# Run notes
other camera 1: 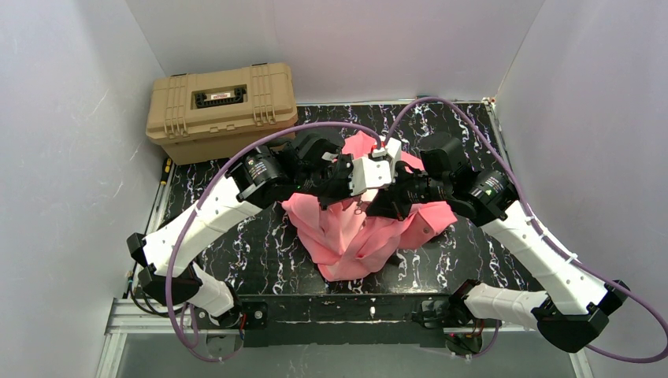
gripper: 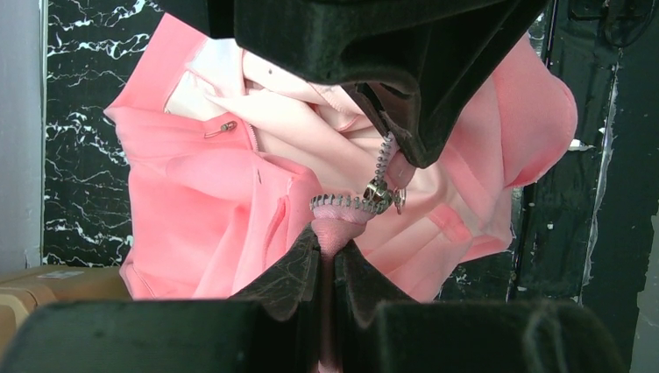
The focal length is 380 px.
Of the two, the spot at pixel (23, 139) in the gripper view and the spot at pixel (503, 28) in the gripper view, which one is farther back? The spot at pixel (23, 139) in the gripper view is further away.
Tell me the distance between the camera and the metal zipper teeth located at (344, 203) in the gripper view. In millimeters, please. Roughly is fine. It's roughly 114 mm from the lens.
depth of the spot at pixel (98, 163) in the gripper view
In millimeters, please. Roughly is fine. The depth is 576 mm.
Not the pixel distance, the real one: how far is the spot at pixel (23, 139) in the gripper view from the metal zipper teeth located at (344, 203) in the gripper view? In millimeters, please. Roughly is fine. Close to 696 mm.
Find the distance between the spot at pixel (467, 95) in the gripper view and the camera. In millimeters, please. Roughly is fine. About 131 mm.
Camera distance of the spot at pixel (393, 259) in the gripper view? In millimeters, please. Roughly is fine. Roughly 350 mm from the viewpoint.
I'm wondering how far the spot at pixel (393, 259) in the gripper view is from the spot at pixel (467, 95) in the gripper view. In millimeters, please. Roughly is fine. The distance is about 240 mm.
